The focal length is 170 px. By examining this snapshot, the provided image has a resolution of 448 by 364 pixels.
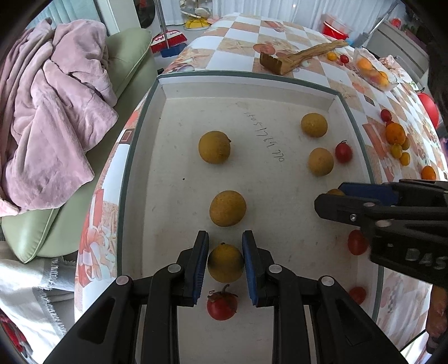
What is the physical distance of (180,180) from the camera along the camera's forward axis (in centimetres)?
14.4

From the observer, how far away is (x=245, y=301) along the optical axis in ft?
0.382

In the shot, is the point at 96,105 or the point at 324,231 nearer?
the point at 324,231

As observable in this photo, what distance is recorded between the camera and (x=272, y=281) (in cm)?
7.3

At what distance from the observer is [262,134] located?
0.519ft

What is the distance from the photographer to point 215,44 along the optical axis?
22.2 centimetres

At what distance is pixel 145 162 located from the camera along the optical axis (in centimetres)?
14.0

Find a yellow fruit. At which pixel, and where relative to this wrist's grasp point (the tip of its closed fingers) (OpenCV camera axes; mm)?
(225, 263), offset (0, 12, -24)

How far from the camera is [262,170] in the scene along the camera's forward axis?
14.7 centimetres

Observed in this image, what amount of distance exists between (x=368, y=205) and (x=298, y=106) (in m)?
0.146

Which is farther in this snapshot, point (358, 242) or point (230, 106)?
point (230, 106)

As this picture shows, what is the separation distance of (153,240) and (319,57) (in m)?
0.416

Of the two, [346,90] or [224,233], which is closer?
[224,233]

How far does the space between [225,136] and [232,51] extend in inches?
8.10

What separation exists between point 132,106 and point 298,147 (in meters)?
0.660

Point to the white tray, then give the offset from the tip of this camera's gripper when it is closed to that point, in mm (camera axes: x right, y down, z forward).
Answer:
[280, 93], offset (62, -146, 35)

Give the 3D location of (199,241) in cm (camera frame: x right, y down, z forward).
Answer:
(-1.7, 3.2, 10.6)

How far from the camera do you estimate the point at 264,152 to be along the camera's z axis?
0.499 ft

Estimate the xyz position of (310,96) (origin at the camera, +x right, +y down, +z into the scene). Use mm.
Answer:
(101, -112, 163)
